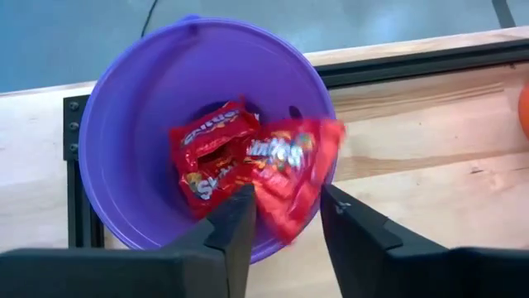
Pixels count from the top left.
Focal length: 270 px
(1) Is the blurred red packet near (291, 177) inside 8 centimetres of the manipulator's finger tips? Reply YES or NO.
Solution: YES
